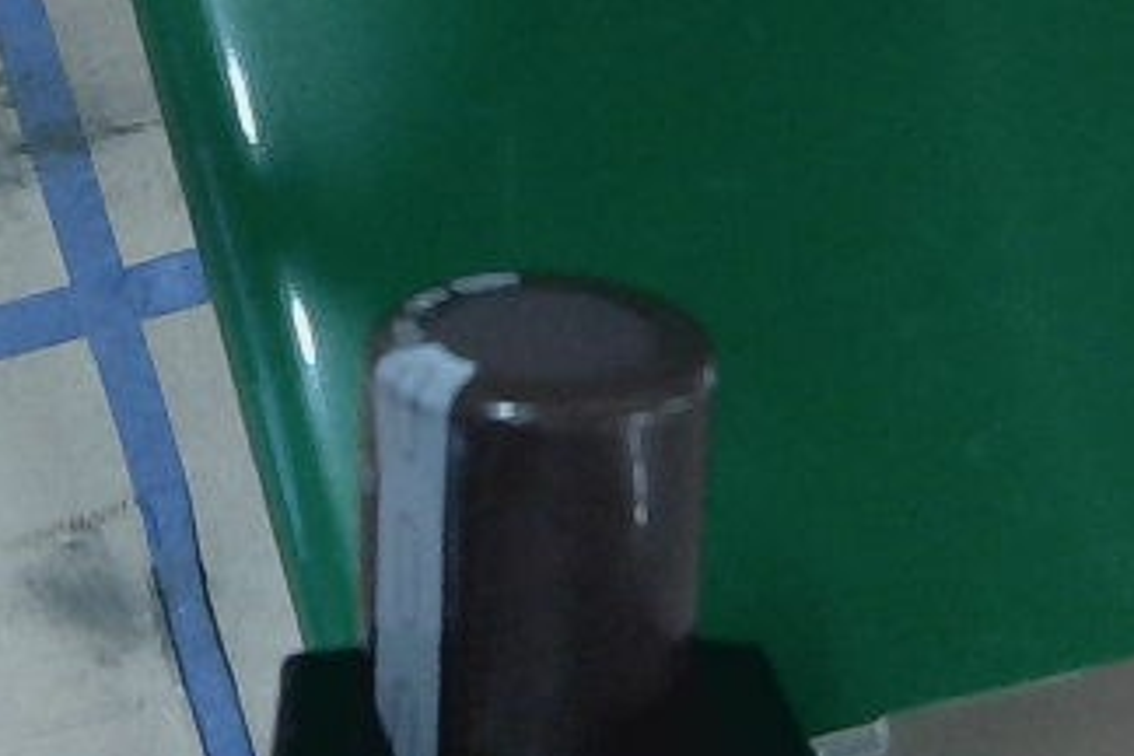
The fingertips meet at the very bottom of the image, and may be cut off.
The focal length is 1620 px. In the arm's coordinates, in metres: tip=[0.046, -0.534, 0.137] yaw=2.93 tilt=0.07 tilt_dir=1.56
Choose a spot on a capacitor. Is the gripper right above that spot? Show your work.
Capacitor: at (537, 442)
Spot straight below the gripper: (520, 751)
Error right in the image: about -0.001 m
Error up in the image: about 0.041 m
Image right, in the arm's axes = (cos(yaw), sin(yaw)) = (cos(2.93), sin(2.93)) = (-0.978, 0.210)
Image up, in the arm's axes = (-sin(yaw), cos(yaw)) = (-0.210, -0.978)
Move = error right * image right + error up * image up = -0.001 * (-0.978, 0.210) + 0.041 * (-0.210, -0.978) = (-0.008, -0.040) m
Target = tip + move = (0.046, -0.534) + (-0.008, -0.040) = (0.038, -0.574) m
Length of the move = sqrt((-0.008)^2 + (-0.040)^2) = 0.041 m
Lined up (within 0.02 m)? 0.041 >= 0.02, so no
